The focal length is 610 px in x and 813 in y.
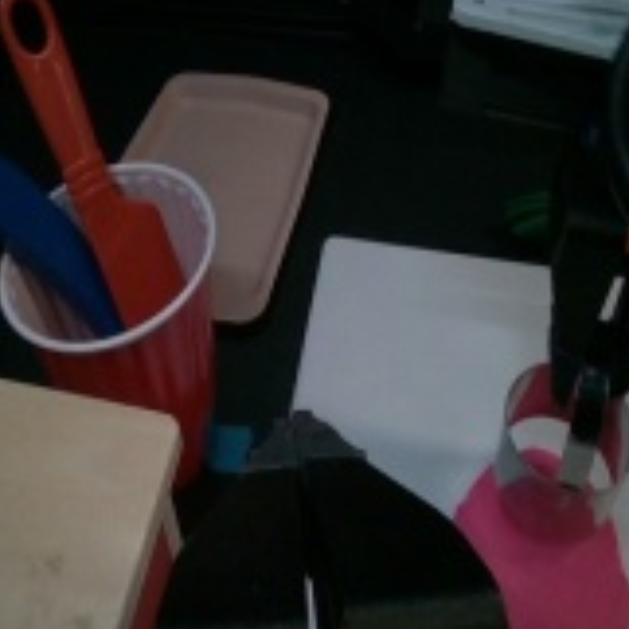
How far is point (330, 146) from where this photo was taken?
50.6cm

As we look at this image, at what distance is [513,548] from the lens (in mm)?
303

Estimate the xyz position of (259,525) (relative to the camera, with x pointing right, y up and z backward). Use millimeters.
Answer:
(-9, -25, -93)

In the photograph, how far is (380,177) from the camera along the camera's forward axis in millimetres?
481

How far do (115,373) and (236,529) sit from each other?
0.586 ft

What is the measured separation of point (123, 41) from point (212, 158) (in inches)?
7.60

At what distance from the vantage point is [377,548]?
0.283 feet

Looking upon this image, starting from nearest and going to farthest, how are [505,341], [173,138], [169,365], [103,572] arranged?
[103,572], [169,365], [505,341], [173,138]

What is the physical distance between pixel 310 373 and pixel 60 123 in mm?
174

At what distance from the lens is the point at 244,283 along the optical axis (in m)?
0.415

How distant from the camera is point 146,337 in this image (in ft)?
0.823

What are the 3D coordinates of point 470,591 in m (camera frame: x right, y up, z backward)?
(0.019, -0.026, -0.075)

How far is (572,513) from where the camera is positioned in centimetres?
28.2

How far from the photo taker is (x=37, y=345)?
0.248 m

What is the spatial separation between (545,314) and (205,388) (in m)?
0.225

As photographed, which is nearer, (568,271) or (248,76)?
(568,271)

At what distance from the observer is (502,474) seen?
1.010 ft

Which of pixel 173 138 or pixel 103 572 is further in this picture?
pixel 173 138

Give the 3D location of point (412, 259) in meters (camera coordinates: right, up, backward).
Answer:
(0.067, 0.028, -0.427)

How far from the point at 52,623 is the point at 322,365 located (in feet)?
0.712

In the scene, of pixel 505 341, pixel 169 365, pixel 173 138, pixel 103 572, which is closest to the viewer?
pixel 103 572

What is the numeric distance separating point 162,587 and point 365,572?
2.8 cm

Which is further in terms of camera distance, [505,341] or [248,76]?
[248,76]
